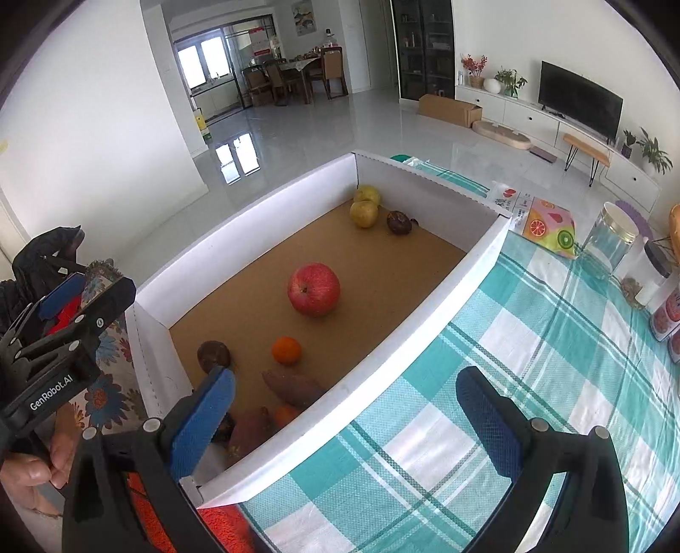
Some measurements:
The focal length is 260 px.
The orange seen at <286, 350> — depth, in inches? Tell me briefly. The orange seen at <286, 350> sits 12.0 in from the camera.
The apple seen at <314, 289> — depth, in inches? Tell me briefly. The apple seen at <314, 289> sits 12.5 in from the camera.
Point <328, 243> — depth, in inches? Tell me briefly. Point <328, 243> sits 17.0 in from the camera.
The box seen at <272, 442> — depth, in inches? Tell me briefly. The box seen at <272, 442> sits 6.8 in from the camera.
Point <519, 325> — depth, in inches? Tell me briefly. Point <519, 325> sits 12.0 in from the camera.
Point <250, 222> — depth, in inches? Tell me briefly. Point <250, 222> sits 15.0 in from the camera.
